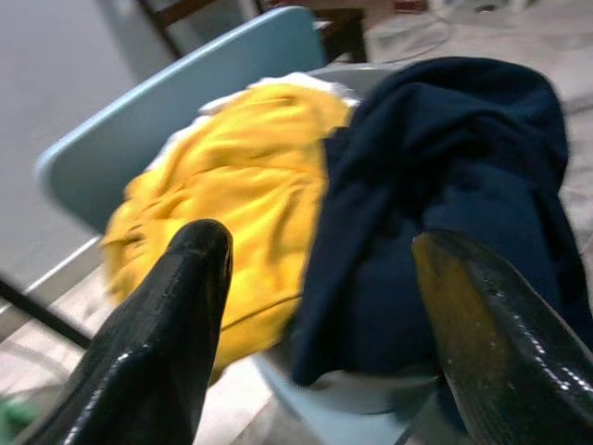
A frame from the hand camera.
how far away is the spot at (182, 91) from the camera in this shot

42.2 cm

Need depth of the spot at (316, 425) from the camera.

47.9 cm

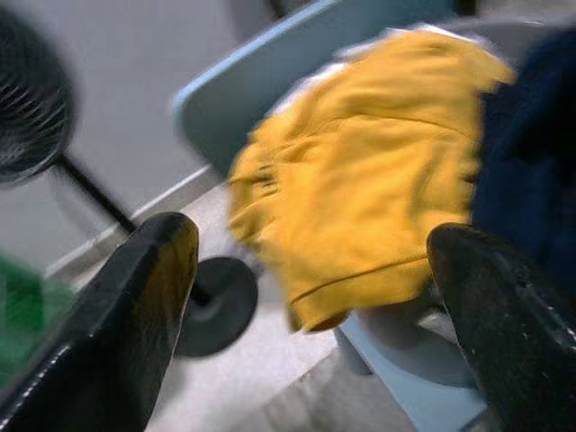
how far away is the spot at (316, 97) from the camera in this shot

31.5 cm

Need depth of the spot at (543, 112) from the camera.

20.8 cm

